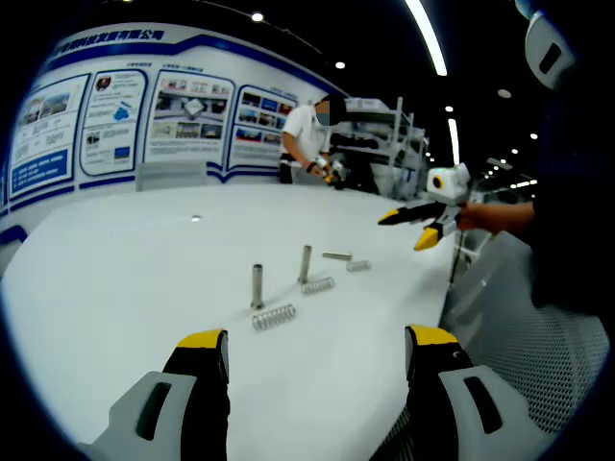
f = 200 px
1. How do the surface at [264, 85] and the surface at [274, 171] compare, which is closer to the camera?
surface at [264, 85]
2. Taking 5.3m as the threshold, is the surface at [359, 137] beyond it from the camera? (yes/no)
No
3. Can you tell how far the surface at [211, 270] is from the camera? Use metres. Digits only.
0.29
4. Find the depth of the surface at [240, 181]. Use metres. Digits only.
2.41
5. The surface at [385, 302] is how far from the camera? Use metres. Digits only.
0.29
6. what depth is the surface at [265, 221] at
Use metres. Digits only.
0.56
